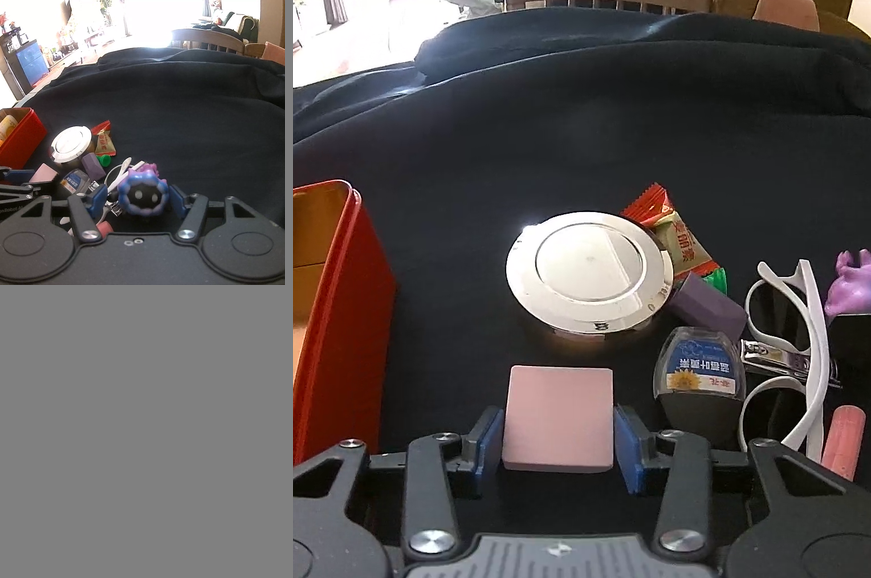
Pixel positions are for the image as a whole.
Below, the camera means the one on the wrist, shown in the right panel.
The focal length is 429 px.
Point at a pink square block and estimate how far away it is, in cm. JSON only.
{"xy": [558, 419], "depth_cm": 15.5}
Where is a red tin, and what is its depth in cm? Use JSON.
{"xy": [346, 333], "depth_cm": 14.6}
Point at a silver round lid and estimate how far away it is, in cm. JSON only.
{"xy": [591, 282], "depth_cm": 18.2}
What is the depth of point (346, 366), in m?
0.143
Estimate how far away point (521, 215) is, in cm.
24.0
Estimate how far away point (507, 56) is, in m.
0.329
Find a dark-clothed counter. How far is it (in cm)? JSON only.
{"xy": [677, 151], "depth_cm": 27.5}
